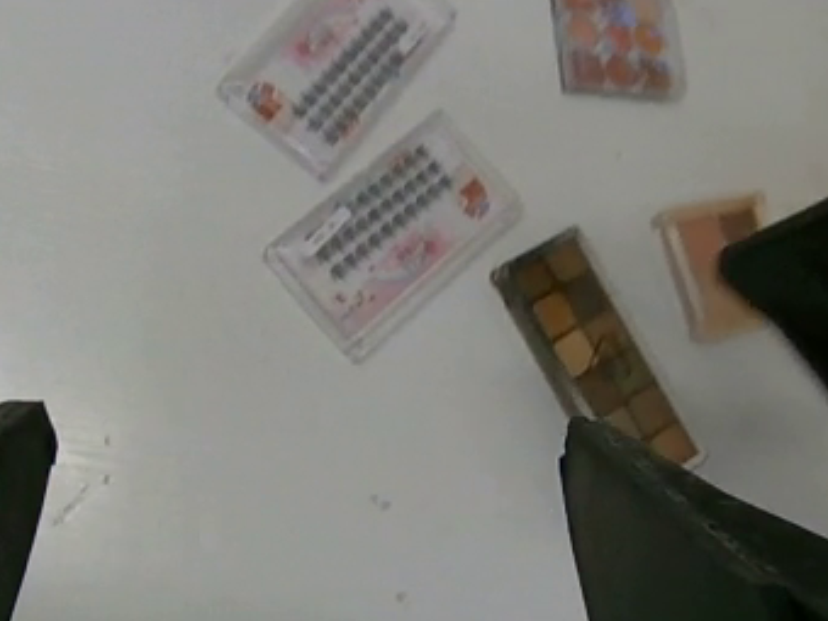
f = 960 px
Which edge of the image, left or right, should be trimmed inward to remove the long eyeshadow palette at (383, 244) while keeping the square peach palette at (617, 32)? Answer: left
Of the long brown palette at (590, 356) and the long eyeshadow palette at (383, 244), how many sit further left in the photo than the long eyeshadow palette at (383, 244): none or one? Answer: none
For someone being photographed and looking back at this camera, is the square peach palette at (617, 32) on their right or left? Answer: left
